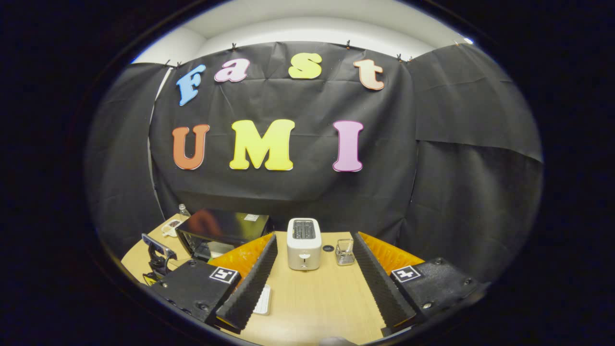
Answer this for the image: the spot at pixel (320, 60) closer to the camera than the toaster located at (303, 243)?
no

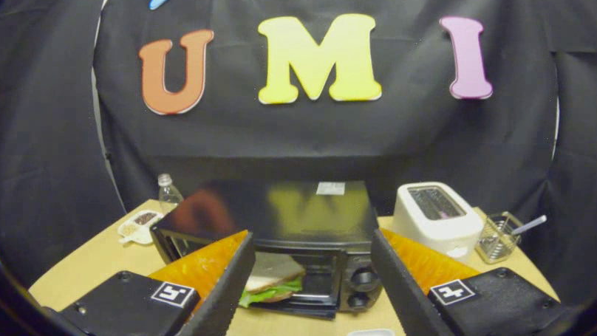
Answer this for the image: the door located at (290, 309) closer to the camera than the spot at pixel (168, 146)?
yes

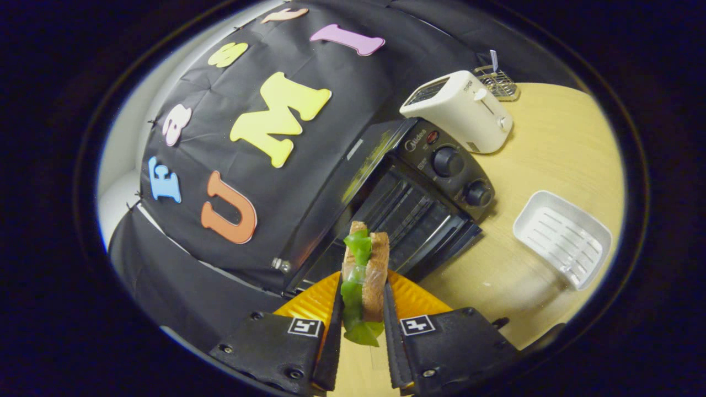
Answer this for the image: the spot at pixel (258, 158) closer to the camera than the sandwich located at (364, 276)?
no

